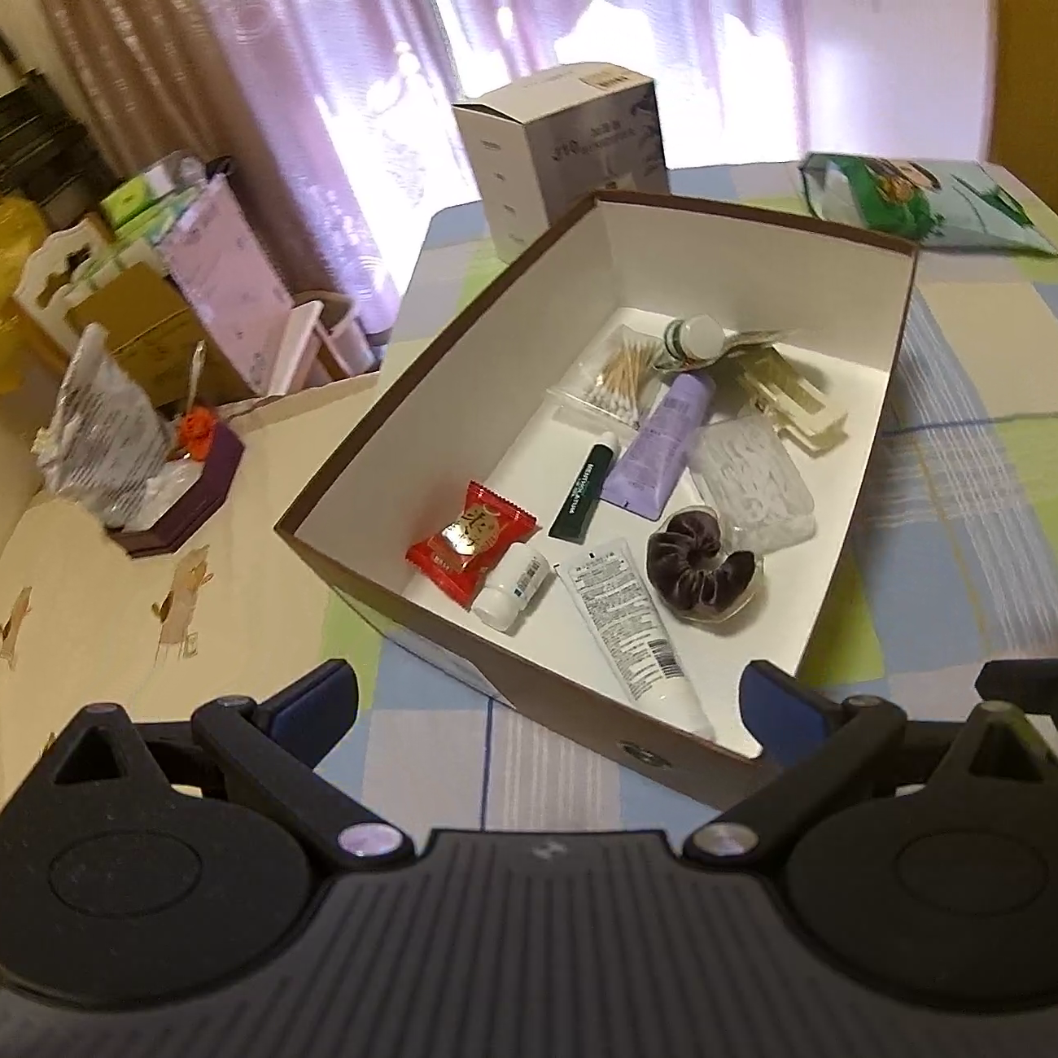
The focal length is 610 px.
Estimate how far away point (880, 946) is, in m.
0.04
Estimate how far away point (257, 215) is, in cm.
147.9
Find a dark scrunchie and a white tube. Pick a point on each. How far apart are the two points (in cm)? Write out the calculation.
Dark scrunchie: pixel (697, 570), depth ≈ 31.2 cm
White tube: pixel (631, 631), depth ≈ 31.5 cm
Offset across the image ≈ 4.7 cm
Depth offset = 31.5 - 31.2 = 0.3 cm
Distance = √(offset across the image² + depth offset²) = √(4.7² + 0.3²) = 4.7 cm
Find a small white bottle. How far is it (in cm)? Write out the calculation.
Location: (513, 588)
Opposite edges: (486, 624), (535, 550)
Apparent size = √((535 - 486)² + (624 - 550)²) = 89 px
Physical size ≈ 5.1 cm
Distance from the camera = focal length × physical size / apparent size = 610 × 5.1 / 89 = 35.0 cm
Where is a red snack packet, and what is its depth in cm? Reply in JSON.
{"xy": [473, 544], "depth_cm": 36.5}
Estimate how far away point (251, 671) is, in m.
0.70
